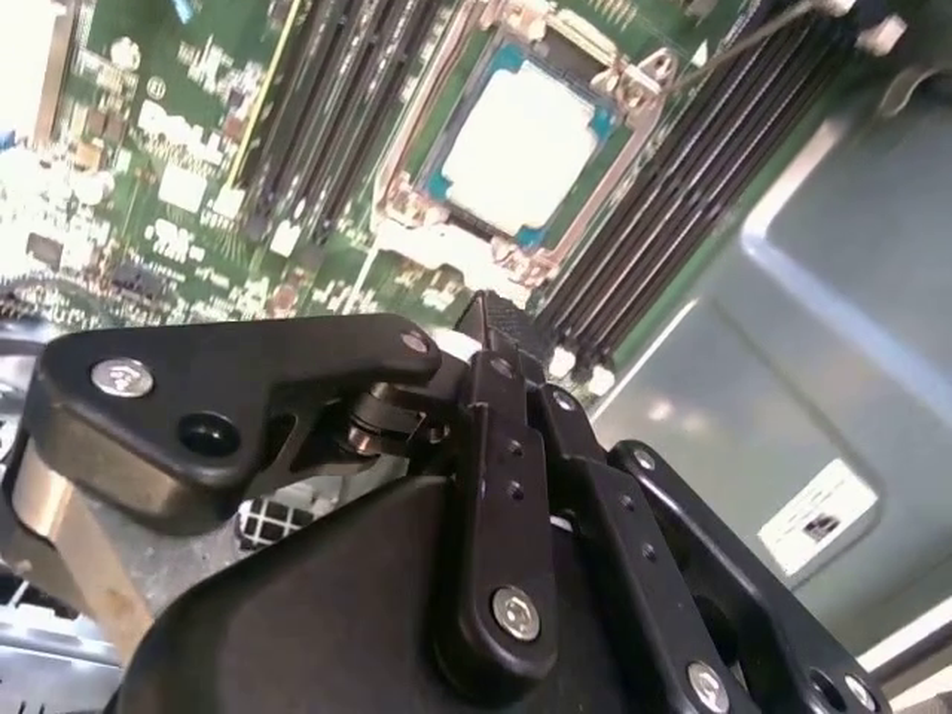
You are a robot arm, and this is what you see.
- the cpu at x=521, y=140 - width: 4.2 cm
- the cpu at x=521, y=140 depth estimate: 19.5 cm
